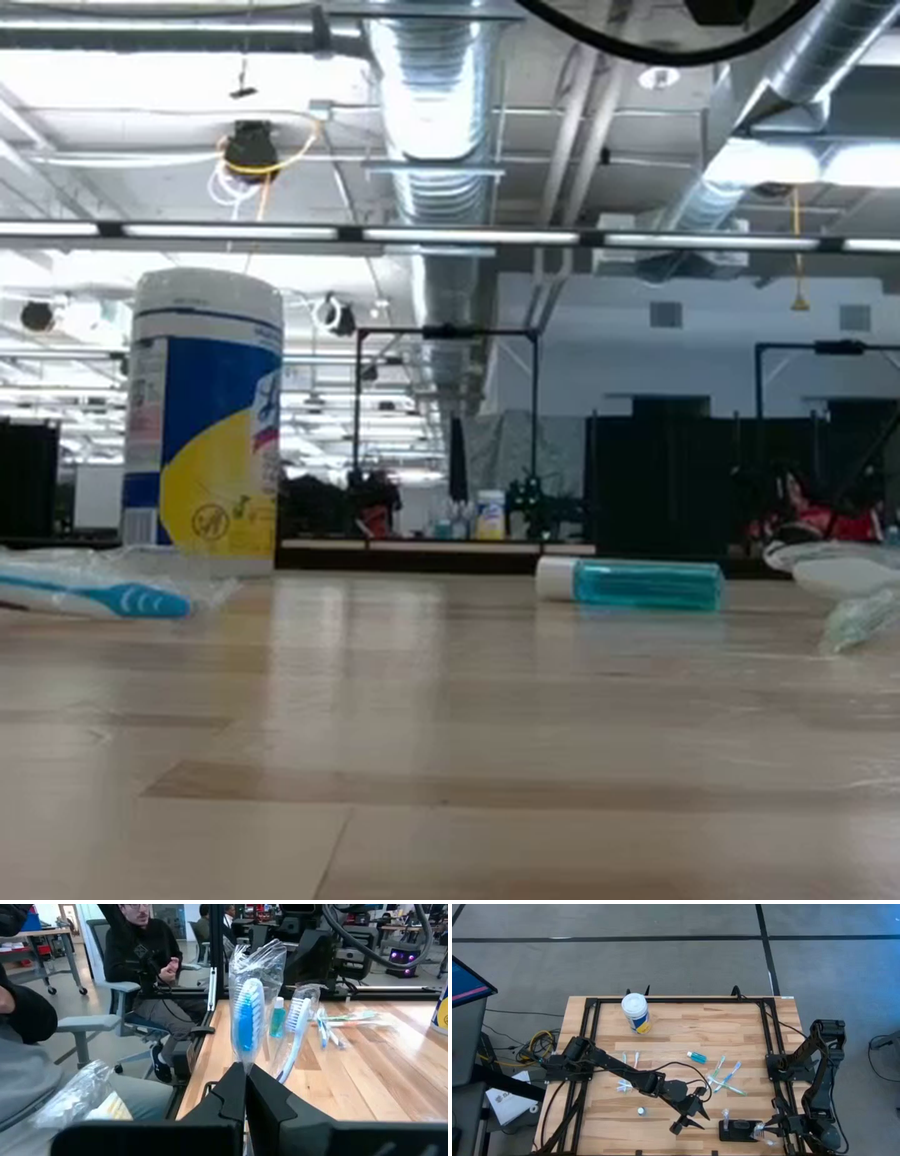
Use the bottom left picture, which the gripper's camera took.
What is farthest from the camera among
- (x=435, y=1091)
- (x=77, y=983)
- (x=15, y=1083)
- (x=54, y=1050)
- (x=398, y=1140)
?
(x=77, y=983)

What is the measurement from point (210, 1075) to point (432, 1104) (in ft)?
1.10

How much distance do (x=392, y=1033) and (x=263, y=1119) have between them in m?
0.62

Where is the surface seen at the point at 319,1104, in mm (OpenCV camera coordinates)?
(140, 110, 350)

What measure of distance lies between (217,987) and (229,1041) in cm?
30.8

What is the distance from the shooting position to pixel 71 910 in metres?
4.56

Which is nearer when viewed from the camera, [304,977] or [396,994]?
[304,977]

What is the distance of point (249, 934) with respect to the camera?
31.9 cm

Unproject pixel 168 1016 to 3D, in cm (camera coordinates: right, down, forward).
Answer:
(-31.6, -7.5, 134.9)

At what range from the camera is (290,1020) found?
0.660 ft

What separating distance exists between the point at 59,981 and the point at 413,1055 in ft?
18.75

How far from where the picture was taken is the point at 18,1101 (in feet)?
1.76

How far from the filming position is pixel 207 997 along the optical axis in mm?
816

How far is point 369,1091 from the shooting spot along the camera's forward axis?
376mm

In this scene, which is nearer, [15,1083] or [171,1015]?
[15,1083]

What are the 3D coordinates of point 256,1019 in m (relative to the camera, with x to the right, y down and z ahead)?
(0.014, -0.005, 0.103)

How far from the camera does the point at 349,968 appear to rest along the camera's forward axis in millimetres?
281

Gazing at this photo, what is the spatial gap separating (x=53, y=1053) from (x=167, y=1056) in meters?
1.40

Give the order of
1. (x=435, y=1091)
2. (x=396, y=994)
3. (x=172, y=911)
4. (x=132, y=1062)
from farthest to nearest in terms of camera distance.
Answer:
(x=172, y=911) → (x=132, y=1062) → (x=396, y=994) → (x=435, y=1091)

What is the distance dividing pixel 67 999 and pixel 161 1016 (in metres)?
3.05

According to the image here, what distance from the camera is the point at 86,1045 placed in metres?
0.89

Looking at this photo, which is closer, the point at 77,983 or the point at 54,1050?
the point at 54,1050

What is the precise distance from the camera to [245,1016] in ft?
0.34
